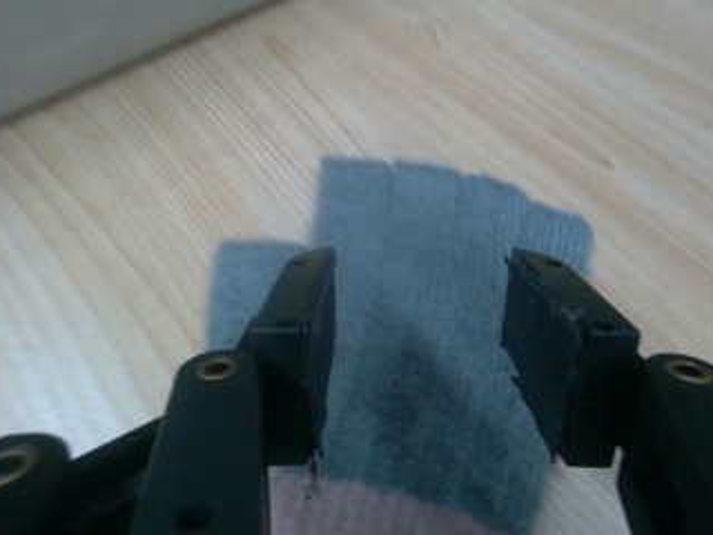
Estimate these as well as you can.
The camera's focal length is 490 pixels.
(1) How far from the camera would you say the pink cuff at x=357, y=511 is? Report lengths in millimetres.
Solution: Approximately 98 millimetres
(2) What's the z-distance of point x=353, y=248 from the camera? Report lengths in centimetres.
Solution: Approximately 14.9 centimetres
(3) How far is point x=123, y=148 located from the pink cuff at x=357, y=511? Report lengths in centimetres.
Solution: Approximately 15.3 centimetres
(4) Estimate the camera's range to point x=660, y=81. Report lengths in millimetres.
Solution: Approximately 202 millimetres
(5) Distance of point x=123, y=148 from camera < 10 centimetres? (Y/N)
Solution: N
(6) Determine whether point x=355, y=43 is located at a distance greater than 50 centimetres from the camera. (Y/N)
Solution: N
